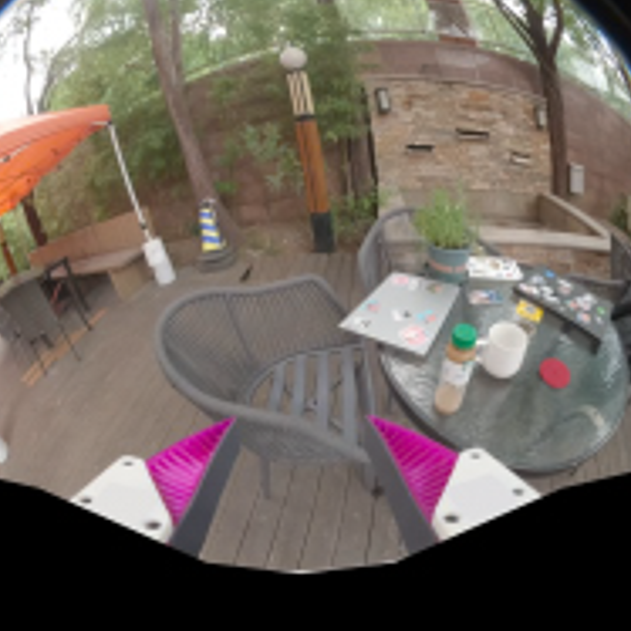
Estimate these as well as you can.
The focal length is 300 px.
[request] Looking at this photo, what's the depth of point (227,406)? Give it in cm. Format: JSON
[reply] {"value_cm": 57.6}
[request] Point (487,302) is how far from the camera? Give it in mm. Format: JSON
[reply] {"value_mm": 745}
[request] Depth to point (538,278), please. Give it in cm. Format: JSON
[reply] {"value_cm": 77.2}
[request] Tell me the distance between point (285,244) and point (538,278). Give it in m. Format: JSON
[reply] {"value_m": 2.332}
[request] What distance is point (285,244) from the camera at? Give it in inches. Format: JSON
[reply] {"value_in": 109.5}
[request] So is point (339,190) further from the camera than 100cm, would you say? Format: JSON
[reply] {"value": true}
